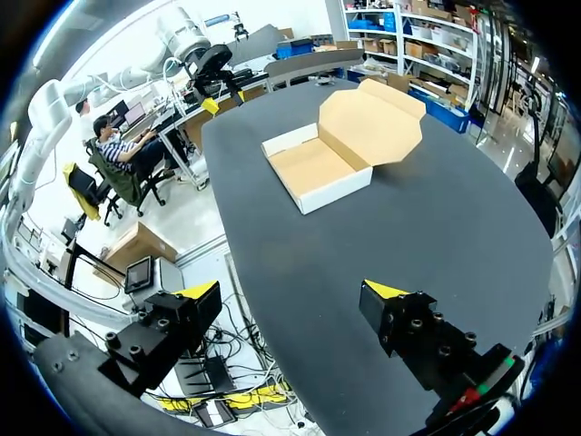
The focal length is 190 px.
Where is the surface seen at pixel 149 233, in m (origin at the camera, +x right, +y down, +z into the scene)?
(-0.945, 0.101, 1.001)

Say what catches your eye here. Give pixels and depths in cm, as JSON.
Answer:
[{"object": "box", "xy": [327, 163], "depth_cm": 37.7}]

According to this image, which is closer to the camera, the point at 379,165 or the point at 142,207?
the point at 379,165

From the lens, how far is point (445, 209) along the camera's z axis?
26.5 centimetres

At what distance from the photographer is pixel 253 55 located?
77.34 inches

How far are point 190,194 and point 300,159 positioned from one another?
1575 mm

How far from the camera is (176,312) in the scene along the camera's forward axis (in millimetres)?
61

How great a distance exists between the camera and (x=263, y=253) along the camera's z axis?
0.290 metres

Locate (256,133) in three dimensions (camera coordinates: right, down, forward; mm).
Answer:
(-106, -250, 515)

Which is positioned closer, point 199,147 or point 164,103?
point 199,147

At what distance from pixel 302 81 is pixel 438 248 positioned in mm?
2864

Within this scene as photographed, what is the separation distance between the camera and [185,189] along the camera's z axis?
169.7 centimetres

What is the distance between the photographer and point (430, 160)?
0.337 meters

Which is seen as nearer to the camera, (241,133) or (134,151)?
(241,133)

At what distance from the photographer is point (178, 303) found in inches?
2.64

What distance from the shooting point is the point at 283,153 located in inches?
16.80

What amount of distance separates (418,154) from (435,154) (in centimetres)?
5.4

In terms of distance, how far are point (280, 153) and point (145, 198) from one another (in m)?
2.288
